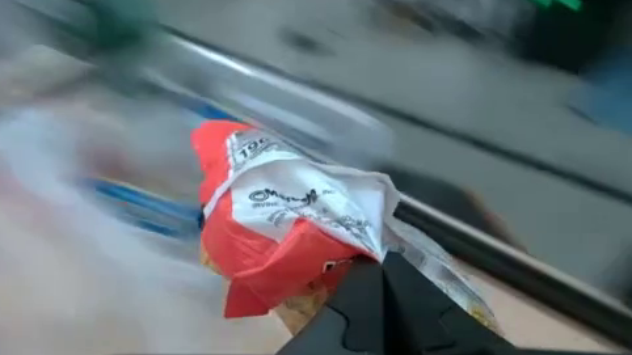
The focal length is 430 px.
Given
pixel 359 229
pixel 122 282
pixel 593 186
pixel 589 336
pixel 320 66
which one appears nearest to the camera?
pixel 359 229

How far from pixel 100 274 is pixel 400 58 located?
2.01m

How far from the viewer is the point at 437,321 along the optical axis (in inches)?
2.65

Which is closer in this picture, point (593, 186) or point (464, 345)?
point (464, 345)

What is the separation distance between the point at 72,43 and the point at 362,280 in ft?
1.40

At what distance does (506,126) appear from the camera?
178.4cm

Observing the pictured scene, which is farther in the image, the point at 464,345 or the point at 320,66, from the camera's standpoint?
the point at 320,66

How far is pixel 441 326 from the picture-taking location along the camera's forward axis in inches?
2.59

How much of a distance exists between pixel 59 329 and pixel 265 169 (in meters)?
0.35

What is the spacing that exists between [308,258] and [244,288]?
0.02 metres

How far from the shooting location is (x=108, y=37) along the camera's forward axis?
414mm

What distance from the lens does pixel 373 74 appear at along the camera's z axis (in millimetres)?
2127

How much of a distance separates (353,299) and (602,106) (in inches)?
80.57

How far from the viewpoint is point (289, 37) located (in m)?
2.43

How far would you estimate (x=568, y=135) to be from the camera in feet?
5.63

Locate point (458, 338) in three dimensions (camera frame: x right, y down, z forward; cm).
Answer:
(2.1, 2.4, 6.2)

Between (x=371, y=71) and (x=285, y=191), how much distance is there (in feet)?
6.95

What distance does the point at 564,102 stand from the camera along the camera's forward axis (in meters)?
1.78

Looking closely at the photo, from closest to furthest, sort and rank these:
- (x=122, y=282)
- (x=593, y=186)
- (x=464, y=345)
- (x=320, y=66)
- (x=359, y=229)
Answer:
(x=464, y=345), (x=359, y=229), (x=122, y=282), (x=593, y=186), (x=320, y=66)

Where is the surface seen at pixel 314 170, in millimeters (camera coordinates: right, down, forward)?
(0, -2, 119)

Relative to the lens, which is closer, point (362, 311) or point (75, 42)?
point (362, 311)

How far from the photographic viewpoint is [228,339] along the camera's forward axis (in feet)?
1.16

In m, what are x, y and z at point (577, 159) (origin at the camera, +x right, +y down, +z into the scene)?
(1.032, -0.072, 1.632)
